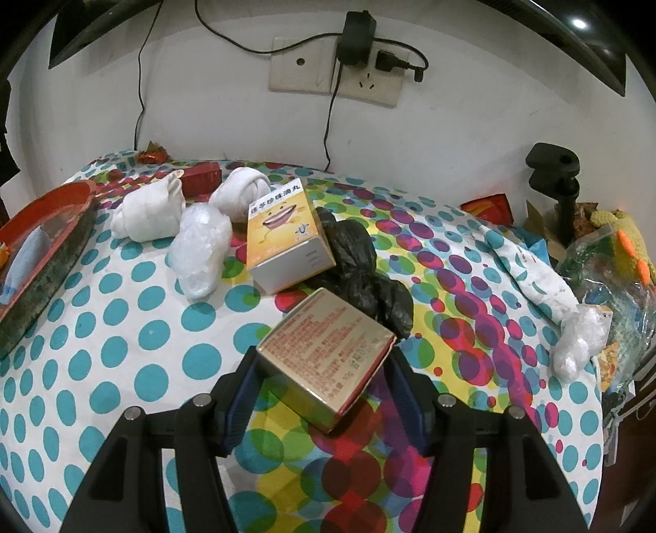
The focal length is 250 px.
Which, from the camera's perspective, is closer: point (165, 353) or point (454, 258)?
point (165, 353)

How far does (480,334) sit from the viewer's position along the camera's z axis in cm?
17.1

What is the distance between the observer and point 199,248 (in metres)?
0.144

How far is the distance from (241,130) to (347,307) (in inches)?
13.39

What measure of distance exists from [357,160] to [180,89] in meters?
0.316

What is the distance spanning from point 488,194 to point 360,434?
0.366 metres

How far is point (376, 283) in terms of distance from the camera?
15.0cm

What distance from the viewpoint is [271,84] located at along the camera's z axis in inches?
10.15

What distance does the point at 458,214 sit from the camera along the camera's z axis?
0.314m

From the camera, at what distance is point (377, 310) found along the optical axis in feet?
0.464

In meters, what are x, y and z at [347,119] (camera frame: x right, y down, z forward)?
(0.031, -0.218, 0.283)

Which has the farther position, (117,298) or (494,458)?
(117,298)

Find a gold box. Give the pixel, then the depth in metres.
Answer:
(324, 353), 0.100 metres

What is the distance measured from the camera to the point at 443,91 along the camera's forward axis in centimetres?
22.4

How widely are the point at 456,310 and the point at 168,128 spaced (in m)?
0.496

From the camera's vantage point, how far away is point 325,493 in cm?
9.2

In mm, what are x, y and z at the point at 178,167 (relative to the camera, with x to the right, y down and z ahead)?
(-232, -186, 326)

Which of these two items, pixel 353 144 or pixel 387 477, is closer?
pixel 387 477
